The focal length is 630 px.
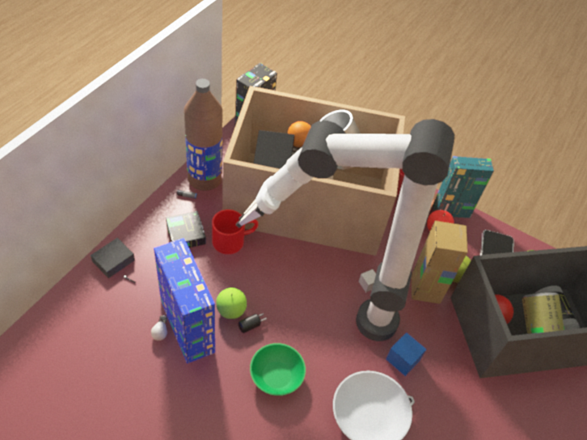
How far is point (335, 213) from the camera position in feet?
4.693

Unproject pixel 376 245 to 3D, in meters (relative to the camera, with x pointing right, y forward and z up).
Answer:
(0.195, 1.491, -0.060)

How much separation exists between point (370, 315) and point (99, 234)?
78.4 centimetres

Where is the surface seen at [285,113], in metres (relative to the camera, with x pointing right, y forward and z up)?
(-0.021, 1.559, 0.263)

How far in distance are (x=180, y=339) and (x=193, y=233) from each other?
288 mm

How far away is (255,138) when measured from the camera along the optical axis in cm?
164.4

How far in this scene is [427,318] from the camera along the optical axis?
4.684 feet

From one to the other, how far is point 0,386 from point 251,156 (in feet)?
2.662

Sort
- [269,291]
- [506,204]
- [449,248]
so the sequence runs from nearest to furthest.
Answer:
[449,248], [269,291], [506,204]

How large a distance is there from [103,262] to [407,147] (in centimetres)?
76.4

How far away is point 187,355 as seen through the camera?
4.192 ft

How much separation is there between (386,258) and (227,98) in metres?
1.862

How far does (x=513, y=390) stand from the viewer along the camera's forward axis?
4.393 ft

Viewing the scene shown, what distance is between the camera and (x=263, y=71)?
1645mm

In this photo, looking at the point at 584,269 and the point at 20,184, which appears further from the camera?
the point at 584,269

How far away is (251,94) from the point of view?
150.9 cm

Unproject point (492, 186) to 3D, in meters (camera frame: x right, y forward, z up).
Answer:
(0.849, 2.699, 0.143)

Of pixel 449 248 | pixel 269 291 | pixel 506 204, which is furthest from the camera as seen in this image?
pixel 506 204

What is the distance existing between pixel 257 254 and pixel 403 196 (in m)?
0.527

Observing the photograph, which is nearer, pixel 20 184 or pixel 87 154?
pixel 20 184

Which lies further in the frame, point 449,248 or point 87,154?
point 87,154

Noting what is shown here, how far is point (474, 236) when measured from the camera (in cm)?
158.7

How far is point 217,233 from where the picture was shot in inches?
56.31
